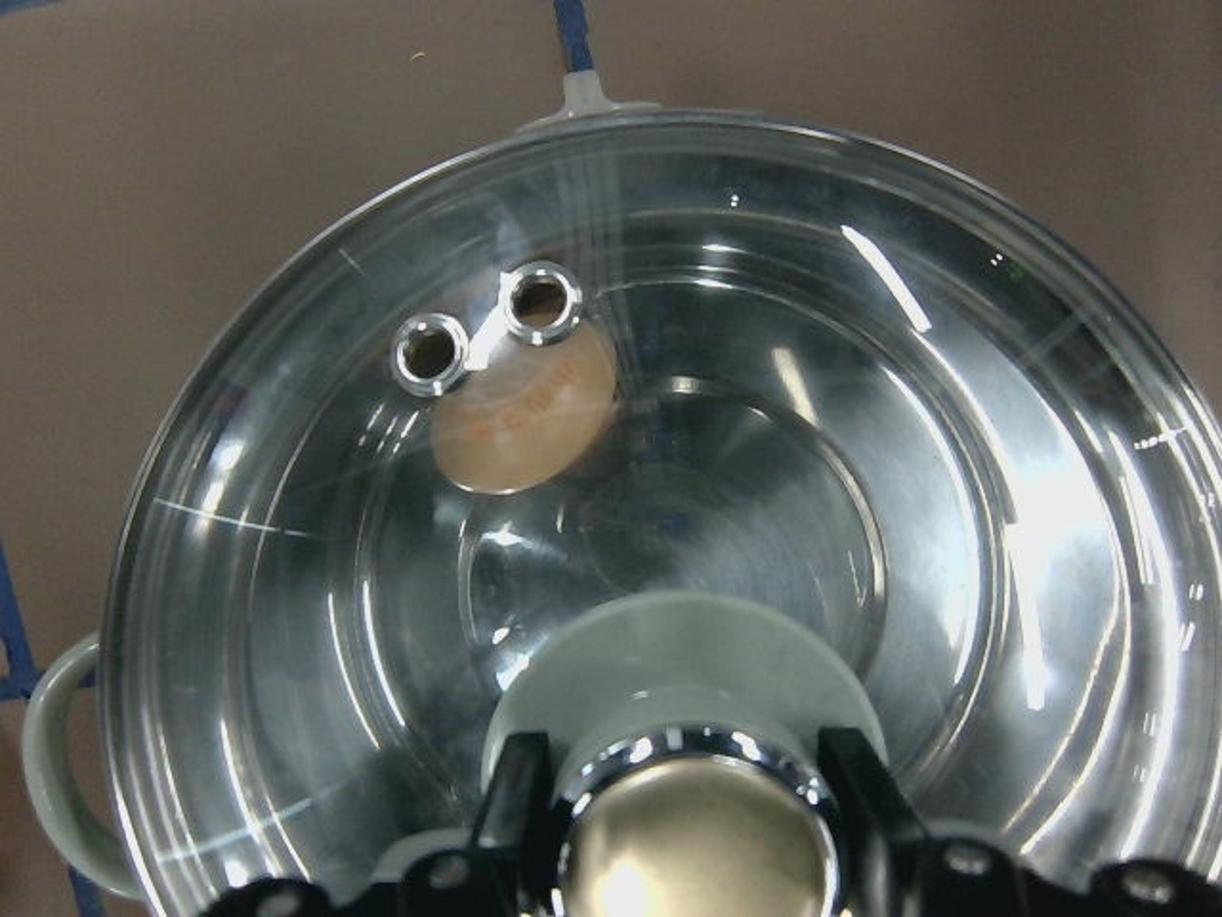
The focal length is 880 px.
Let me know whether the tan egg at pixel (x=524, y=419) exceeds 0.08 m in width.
No
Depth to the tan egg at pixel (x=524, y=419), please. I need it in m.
0.247
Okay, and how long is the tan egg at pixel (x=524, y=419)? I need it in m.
0.059
